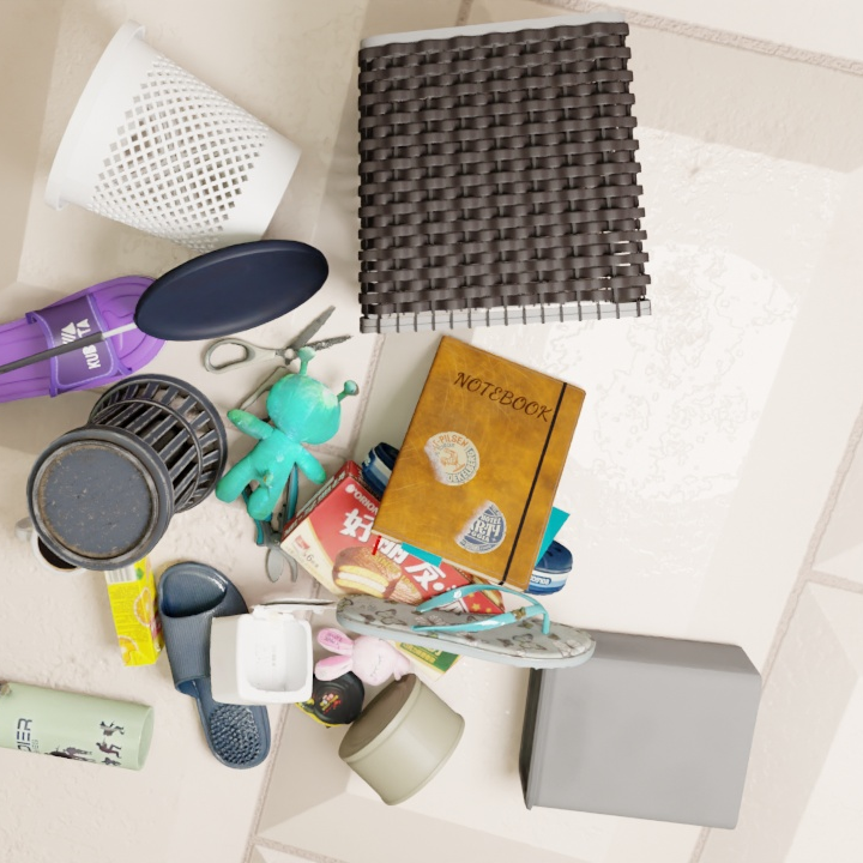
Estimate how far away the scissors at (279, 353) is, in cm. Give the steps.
Opposite edges: (239, 408), (351, 334)
Real size parallel to the image plane ≈ 14.5 cm
Apparent size = √((351 - 239)² + (408 - 334)²) = 134 px
Focal length ≈ 1100 px
Distance = focal length × real size / apparent size = 1100 × 14.5 / 134 = 119.0 cm
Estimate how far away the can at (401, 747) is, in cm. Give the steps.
Opposite edges: (440, 697), (364, 781)
Real size parallel to the image plane ≈ 12.4 cm
Apparent size = √((440 - 364)² + (781 - 697)²) = 113 px
Distance = focal length × real size / apparent size = 1100 × 12.4 / 113 = 120.7 cm
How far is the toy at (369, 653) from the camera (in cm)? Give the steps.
Opposite edges: (315, 662), (413, 672)
Real size parallel to the image plane ≈ 11.0 cm
Apparent size = √((413 - 315)² + (672 - 662)²) = 99 px
Distance = focal length × real size / apparent size = 1100 × 11.0 / 99 = 122.2 cm
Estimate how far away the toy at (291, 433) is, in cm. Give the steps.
Opposite edges: (217, 499), (352, 382)
Real size parallel to the image plane ≈ 19.0 cm
Apparent size = √((352 - 217)² + (499 - 382)²) = 179 px
Distance = focal length × real size / apparent size = 1100 × 19.0 / 179 = 116.8 cm
